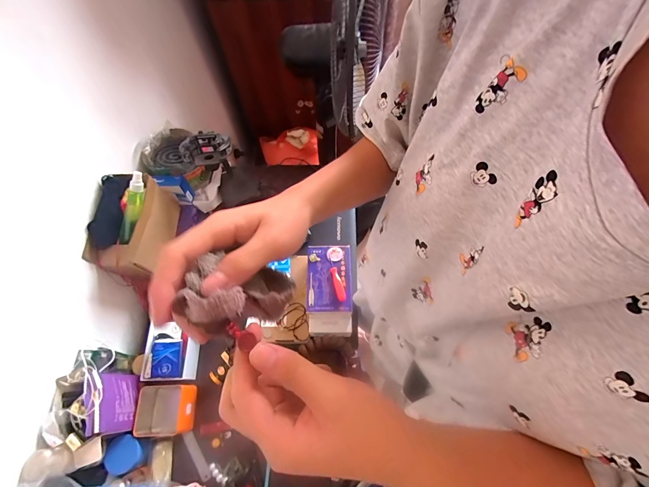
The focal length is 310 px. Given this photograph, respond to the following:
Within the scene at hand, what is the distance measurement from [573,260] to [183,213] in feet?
2.657

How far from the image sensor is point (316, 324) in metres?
0.652

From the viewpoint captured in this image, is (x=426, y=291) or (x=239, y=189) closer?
(x=426, y=291)

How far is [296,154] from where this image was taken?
1.206m

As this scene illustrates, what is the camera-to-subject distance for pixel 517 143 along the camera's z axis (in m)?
0.202

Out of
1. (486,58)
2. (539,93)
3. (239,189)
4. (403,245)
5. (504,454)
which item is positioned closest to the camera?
(539,93)

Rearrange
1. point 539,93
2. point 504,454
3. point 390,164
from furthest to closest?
1. point 390,164
2. point 504,454
3. point 539,93

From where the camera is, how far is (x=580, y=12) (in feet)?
0.540

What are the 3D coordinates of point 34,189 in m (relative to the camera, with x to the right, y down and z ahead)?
(-0.817, -0.153, 0.885)

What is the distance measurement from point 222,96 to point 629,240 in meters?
1.525

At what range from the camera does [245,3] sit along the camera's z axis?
3.222 feet

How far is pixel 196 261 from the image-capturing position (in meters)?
0.207

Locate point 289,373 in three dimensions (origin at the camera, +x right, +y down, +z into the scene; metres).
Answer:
(-0.022, 0.082, 0.197)

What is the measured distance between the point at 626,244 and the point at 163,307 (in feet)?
0.772

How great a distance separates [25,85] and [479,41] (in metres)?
0.889

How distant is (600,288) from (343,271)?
51.5 cm

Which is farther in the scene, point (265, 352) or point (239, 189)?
point (239, 189)

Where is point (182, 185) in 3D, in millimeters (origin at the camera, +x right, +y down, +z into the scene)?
(-344, -141, 759)

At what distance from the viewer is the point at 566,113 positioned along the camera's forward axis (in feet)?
0.579

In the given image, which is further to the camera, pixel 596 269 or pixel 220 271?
pixel 220 271

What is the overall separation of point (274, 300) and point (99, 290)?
24.27 inches

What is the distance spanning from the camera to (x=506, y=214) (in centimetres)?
22.1

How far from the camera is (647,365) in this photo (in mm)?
162
